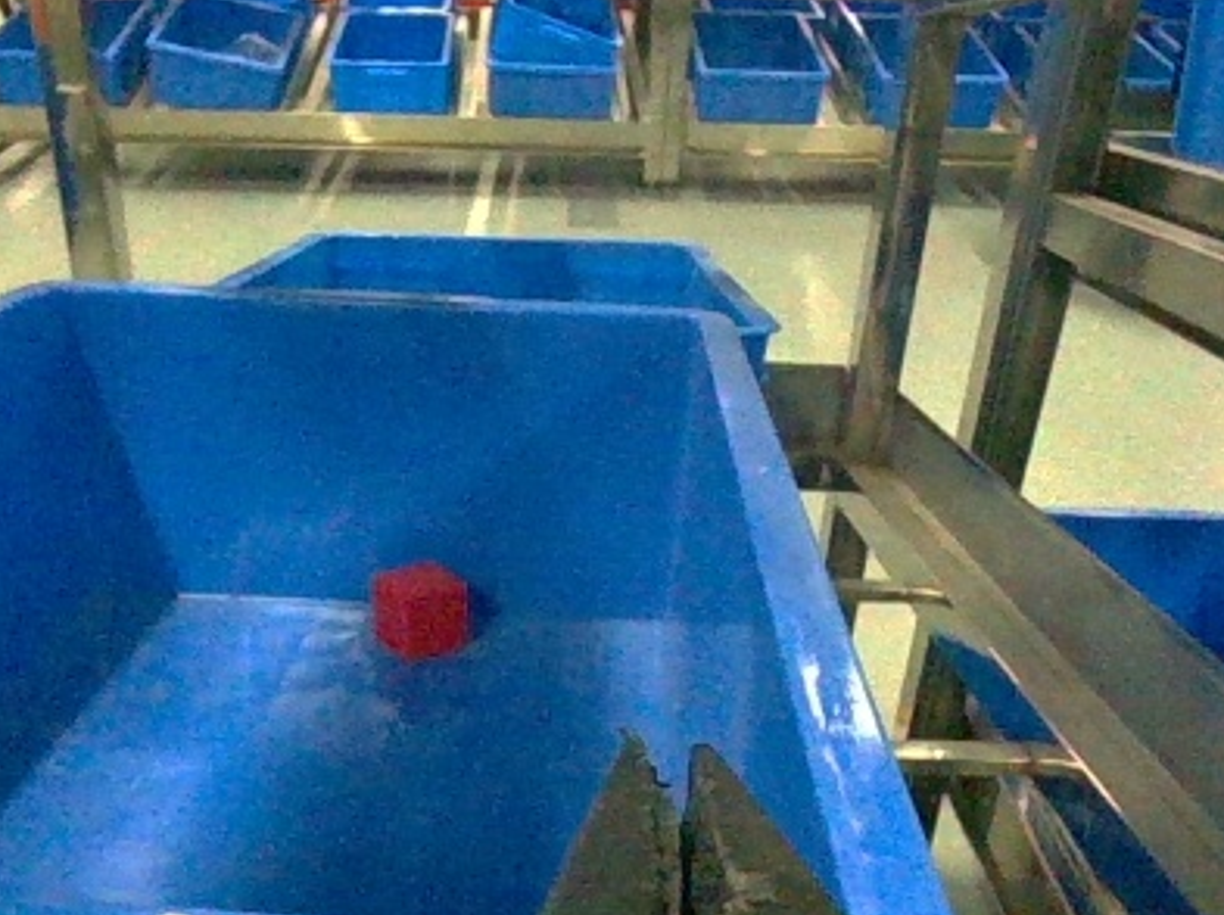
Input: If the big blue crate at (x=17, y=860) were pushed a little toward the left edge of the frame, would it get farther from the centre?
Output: yes
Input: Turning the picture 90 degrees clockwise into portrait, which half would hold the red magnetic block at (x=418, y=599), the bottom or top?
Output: top
